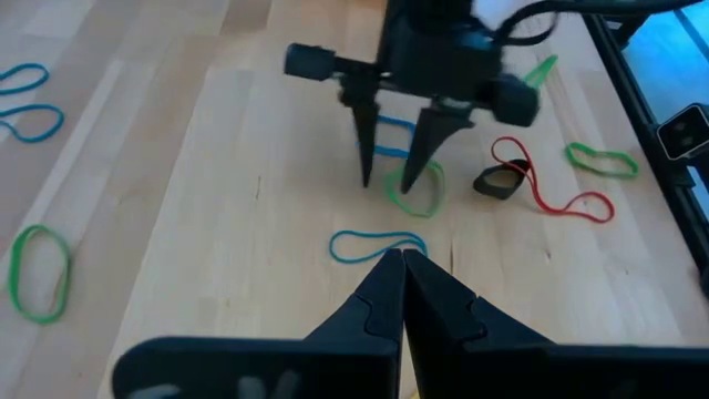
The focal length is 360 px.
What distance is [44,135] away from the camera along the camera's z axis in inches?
12.01

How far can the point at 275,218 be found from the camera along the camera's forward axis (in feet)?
0.963

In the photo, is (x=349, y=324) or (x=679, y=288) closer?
(x=349, y=324)

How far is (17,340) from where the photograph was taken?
0.756 feet

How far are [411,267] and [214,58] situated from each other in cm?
36.8

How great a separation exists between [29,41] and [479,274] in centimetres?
48.3

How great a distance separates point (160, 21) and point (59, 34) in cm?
9.6

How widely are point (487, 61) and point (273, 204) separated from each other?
19.3 cm

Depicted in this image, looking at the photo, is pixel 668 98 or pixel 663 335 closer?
pixel 663 335

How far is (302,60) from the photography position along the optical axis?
236 mm

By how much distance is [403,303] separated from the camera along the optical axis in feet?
0.256

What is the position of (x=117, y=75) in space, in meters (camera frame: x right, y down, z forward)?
(-0.234, -0.125, 0.347)

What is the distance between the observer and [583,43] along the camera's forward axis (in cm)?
46.7

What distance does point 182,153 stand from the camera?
0.313 meters

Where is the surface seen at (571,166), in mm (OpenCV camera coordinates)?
(215, -37, 359)

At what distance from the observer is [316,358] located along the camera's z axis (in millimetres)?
35

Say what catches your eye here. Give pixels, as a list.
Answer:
- red band (541,202)
- dark band (500,181)

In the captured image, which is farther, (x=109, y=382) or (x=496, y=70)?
(x=109, y=382)
